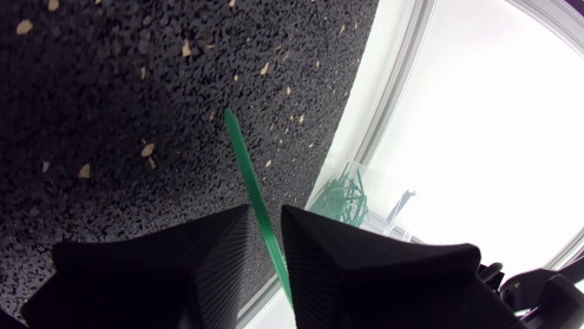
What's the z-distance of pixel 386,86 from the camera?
21.8 inches
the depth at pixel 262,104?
4.7 inches
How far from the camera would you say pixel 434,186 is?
25.3 inches
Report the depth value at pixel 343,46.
6.6 inches
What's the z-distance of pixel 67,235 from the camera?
2.3 inches
